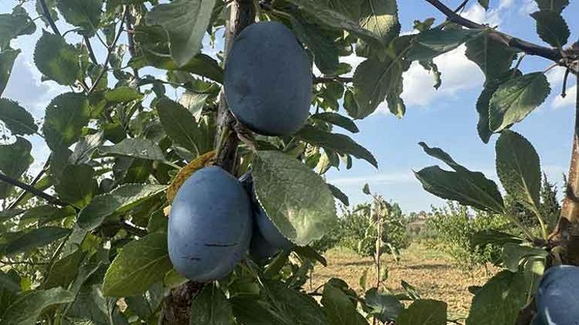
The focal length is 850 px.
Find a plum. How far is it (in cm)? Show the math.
Pixel: (208, 225)
Endpoints: (199, 280), (219, 168)
Apparent span = √((219 − 199)² + (280 − 168)²) = 114 px
Actual span ≈ 5.4 cm
Depth = focal length × actual span / apparent span = 850 × 5.4 / 114 = 40.3 cm
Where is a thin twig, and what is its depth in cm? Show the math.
Pixel: (110, 53)
Endpoints: (89, 94), (128, 7)
Apparent span = √((128 − 89)² + (94 − 7)²) = 95 px
Actual span ≈ 7.6 cm
Depth = focal length × actual span / apparent span = 850 × 7.6 / 95 = 68.0 cm
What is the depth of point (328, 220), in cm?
35.9
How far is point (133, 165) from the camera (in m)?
0.582
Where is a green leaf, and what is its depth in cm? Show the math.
Pixel: (293, 197)
Endpoints: (258, 151), (322, 235)
Apparent span = √((322 − 258)² + (235 − 151)²) = 106 px
Actual span ≈ 4.6 cm
Depth = focal length × actual span / apparent span = 850 × 4.6 / 106 = 36.9 cm
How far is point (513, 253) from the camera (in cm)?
45.7
